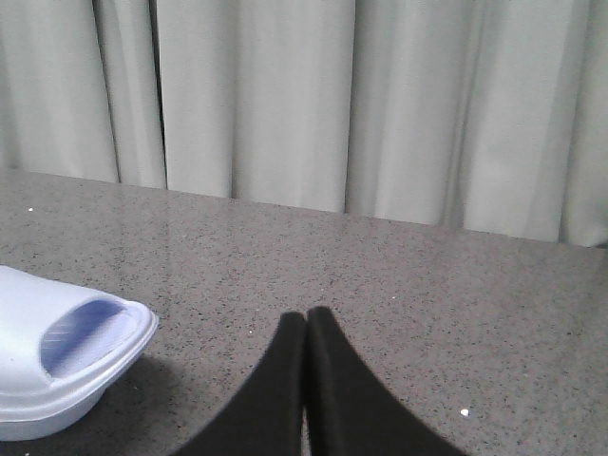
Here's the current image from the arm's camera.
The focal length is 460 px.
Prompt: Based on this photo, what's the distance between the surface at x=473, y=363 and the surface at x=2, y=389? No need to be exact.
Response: ~339 mm

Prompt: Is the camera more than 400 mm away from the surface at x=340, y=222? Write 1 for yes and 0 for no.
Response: 1

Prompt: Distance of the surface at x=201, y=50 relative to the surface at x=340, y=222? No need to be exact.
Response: 291 mm or so.

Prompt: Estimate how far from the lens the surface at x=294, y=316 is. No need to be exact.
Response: Close to 109 mm.

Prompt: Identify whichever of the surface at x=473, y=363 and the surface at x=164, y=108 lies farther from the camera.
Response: The surface at x=164, y=108 is further.

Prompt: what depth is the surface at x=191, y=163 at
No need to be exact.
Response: The surface at x=191, y=163 sits about 672 mm away.

